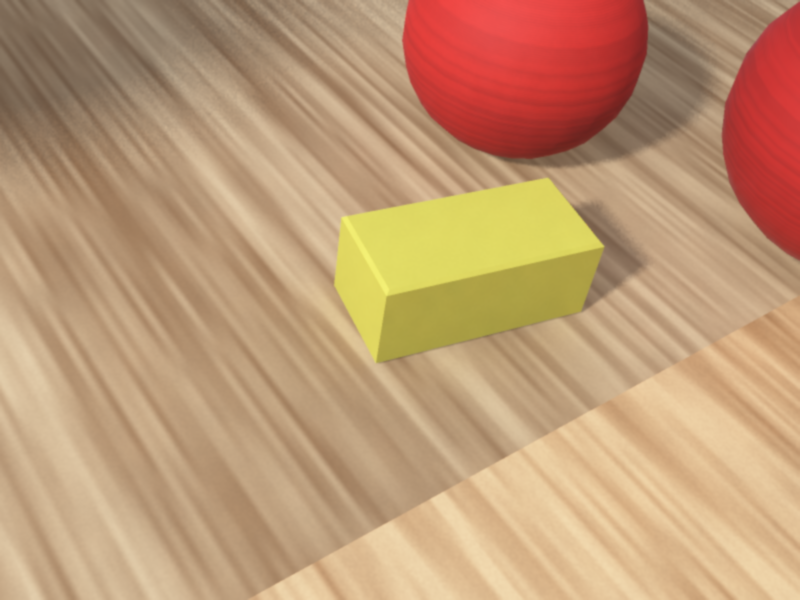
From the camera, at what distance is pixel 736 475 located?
0.210 metres

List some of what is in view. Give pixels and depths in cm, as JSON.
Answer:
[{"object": "block", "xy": [463, 267], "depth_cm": 21.4}]

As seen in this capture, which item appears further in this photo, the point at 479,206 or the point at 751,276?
the point at 751,276

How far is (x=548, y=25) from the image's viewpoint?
0.238 meters

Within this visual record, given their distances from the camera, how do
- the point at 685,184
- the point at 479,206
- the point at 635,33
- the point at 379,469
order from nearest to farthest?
the point at 379,469
the point at 479,206
the point at 635,33
the point at 685,184

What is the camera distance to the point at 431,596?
0.182 metres

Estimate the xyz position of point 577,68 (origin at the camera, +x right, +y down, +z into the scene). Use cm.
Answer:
(4.4, -5.7, 24.3)

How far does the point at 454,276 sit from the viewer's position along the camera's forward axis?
0.212 metres

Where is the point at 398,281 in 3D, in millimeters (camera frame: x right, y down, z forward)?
(0, -4, 208)

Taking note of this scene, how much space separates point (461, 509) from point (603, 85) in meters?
0.116

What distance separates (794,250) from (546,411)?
80 mm

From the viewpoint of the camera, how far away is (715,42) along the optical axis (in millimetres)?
346

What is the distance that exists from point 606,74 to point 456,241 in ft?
0.213

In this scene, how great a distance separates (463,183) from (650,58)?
0.103 m

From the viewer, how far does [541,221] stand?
228 mm

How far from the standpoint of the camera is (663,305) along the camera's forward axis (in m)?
0.247

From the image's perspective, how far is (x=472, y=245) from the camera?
0.719 feet

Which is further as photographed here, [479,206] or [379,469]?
[479,206]
